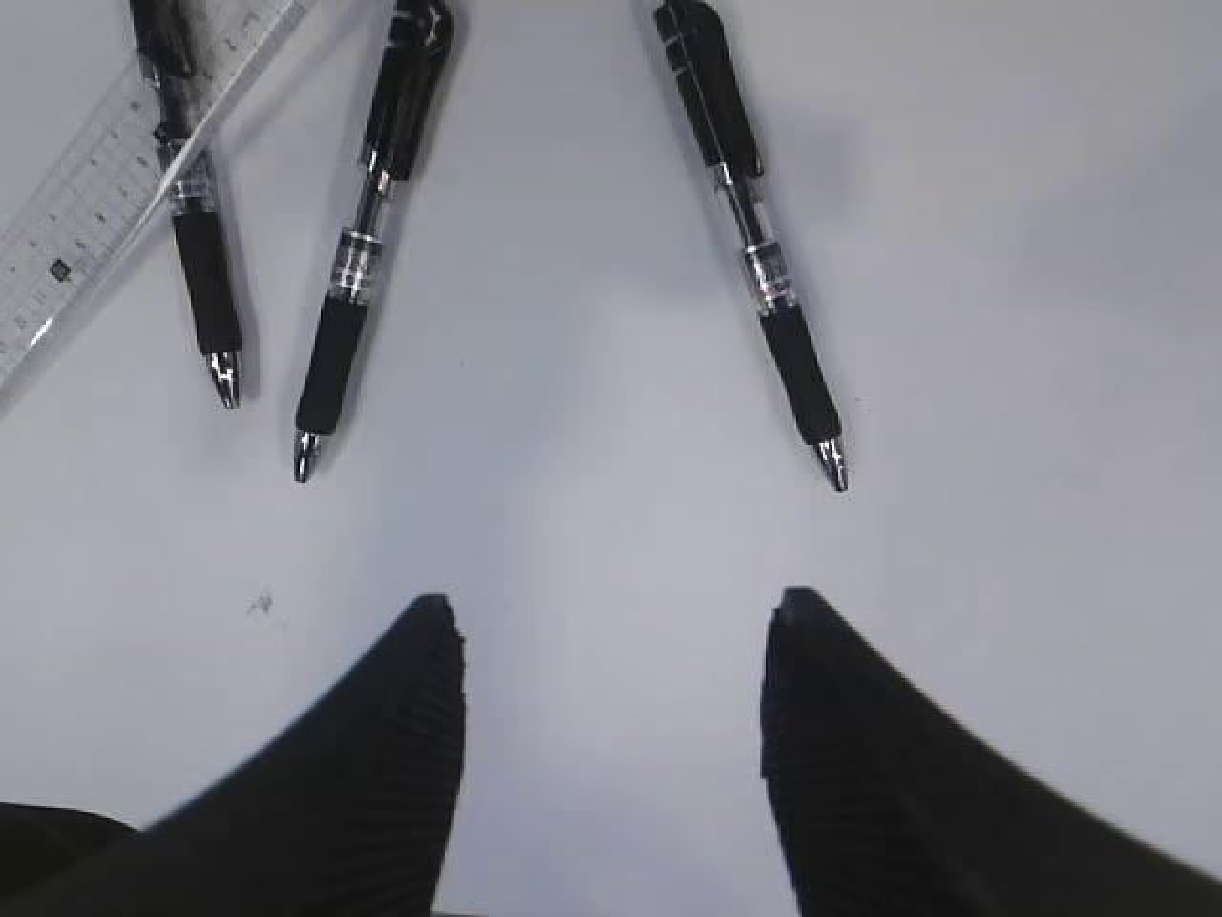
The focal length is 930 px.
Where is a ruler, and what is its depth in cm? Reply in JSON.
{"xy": [104, 190], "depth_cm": 25.8}
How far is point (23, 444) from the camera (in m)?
0.277
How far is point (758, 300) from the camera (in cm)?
25.7
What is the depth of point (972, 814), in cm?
7.1
